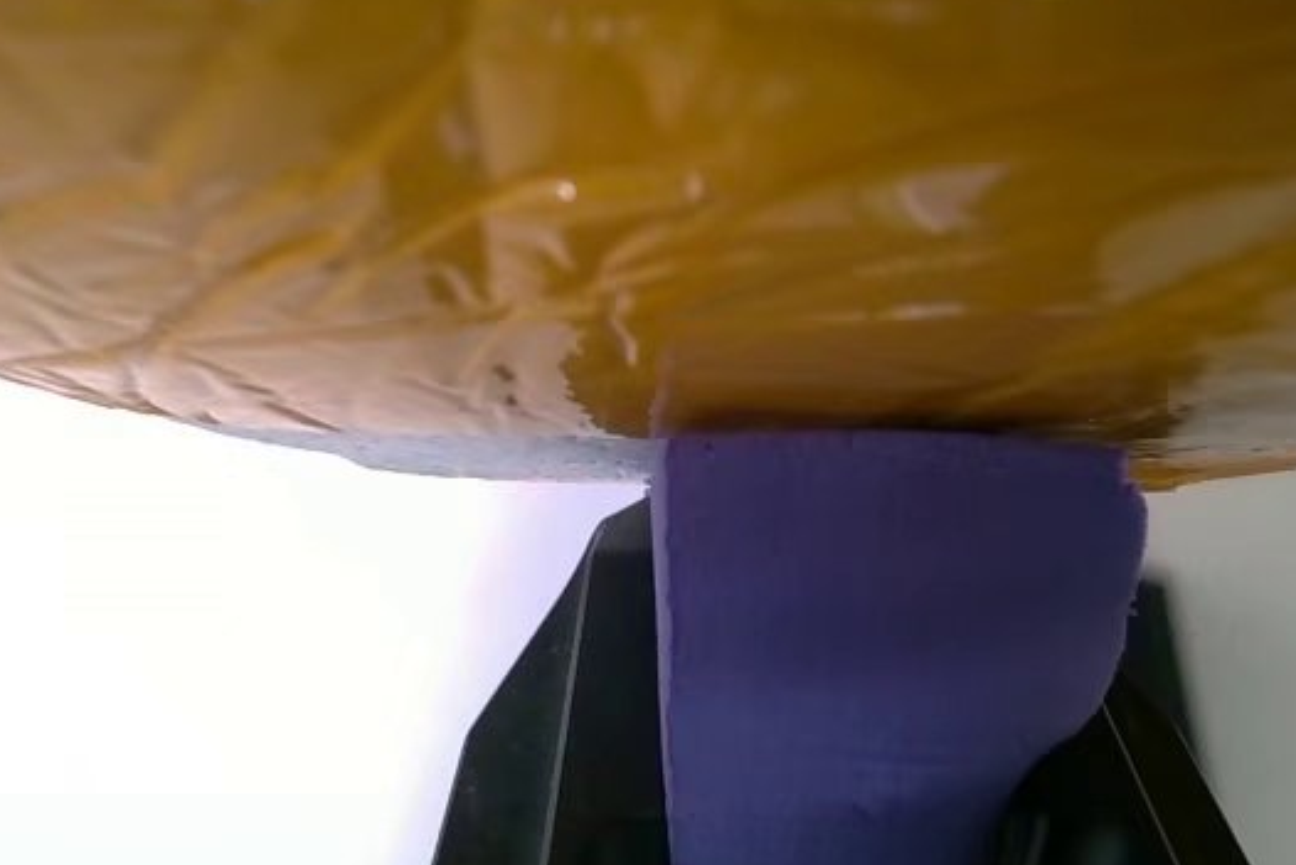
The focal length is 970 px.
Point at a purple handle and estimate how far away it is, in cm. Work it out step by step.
Location: (885, 686)
Edges: (661, 730), (1077, 730)
Apparent size = 1077 - 661 = 416 px
Real size ≈ 2.7 cm
Distance from the camera = focal length × real size / apparent size = 970 × 2.7 / 416 = 6.3 cm
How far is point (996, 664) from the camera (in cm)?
5.9
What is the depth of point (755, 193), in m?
0.04
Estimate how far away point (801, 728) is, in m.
0.06
